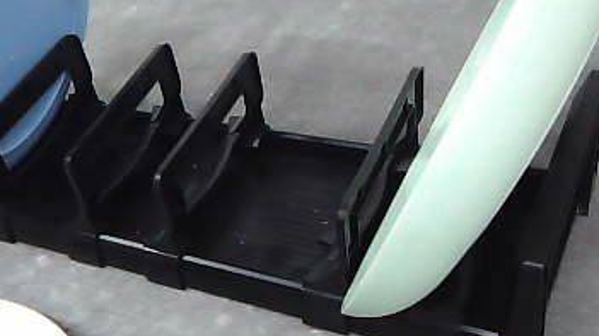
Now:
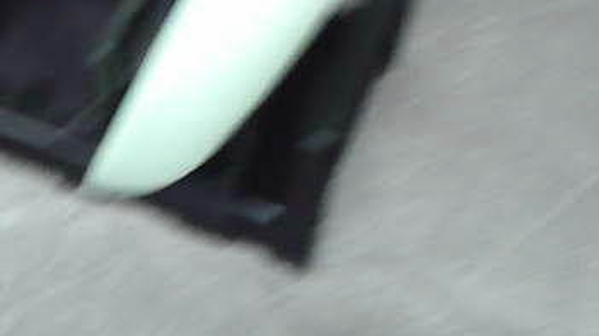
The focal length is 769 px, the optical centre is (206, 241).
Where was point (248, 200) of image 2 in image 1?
[476, 321]
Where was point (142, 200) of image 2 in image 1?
[378, 329]
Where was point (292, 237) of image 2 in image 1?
out of view
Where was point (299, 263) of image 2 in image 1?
out of view
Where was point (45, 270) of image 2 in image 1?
out of view
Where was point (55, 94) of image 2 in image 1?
[295, 251]
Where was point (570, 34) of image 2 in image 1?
out of view
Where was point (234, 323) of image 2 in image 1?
out of view
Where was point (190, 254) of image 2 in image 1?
out of view
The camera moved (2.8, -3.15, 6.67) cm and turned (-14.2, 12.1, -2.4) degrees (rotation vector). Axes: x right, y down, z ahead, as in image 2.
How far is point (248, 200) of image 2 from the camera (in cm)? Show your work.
Same point in image 1: (476, 321)
Lens distortion: small
With the camera's turn undone = (476, 321) rotated by (14.2, -12.1, 2.4) degrees = (304, 137)
Disparity in y = 137 − 200 = -63 px
Pixels from centre = 137 − 241 = -104 px
Depth = (focal length × move down − pixels from centre × move ahead) / disparity = (769 × (-3.15) − (-104) × 6.67) / (-63) = (-2422.35 − (-693.68)) / (-63) = -1728.67 / (-63) = 27.4 cm
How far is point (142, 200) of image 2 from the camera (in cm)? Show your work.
Same point in image 1: (378, 329)
Lens distortion: small
With the camera's turn undone = (378, 329) rotated by (14.2, -12.1, 2.4) degrees = (212, 141)
Disparity in x = 212 − 142 = 70 px
Pixels from centre = 212 − 206 = 6 px
Depth = (focal length × move right − pixels from centre × move ahead) / disparity = (769 × 2.8 − 6 × 6.67) / 70 = (2153.2 − 40.02) / 70 = 2113.18 / 70 = 30.2 cm
